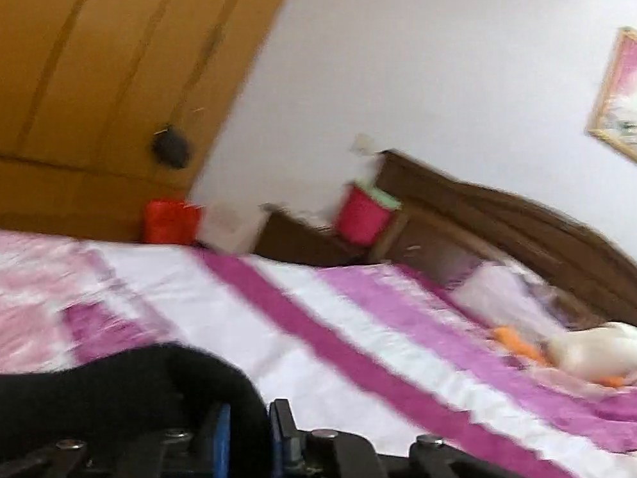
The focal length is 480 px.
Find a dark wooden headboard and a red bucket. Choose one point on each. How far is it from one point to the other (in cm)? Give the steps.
Dark wooden headboard: pixel (573, 256), depth ≈ 180.9 cm
Red bucket: pixel (366, 210), depth ≈ 207.5 cm
Difference in the image plane ≈ 96.2 cm
Depth difference = 207.5 - 180.9 = 26.6 cm
Straight-line distance = √(difference in the image plane² + depth difference²) = √(96.2² + 26.6²) = 99.8 cm
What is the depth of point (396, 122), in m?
2.213
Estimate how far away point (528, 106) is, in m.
1.893
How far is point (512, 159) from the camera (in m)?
1.957
